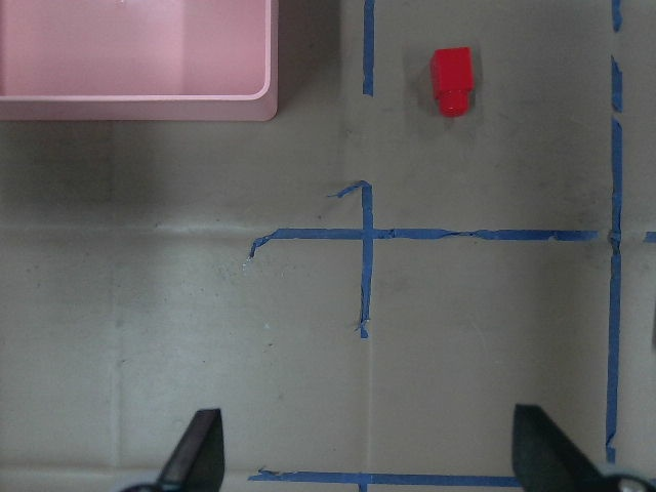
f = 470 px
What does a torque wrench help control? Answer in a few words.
How tightly a fastener is turned

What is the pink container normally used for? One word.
Storage

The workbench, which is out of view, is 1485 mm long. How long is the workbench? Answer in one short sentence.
The workbench is 1485 mm long.

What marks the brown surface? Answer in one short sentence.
Strips of blue tape form straight lines and a cross on it.

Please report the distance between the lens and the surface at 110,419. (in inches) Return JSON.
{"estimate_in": 18.6}

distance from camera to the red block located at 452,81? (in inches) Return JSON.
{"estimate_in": 16.9}

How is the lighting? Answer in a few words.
Somewhat dim, with soft shadows

